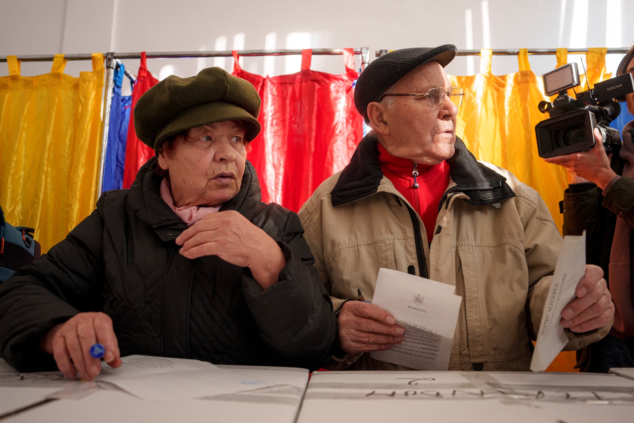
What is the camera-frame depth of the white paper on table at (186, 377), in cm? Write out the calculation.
Edges: (104, 369), (277, 384)
Actual size across the line of sight ≈ 30.0 cm
Size in the image = √((277 − 104)² + (384 − 369)²) = 174 px
Focal length ≈ 440 px
Distance from the camera = focal length × actual size ÷ size in the image = 440 × 30.0 ÷ 174 = 75.9 cm
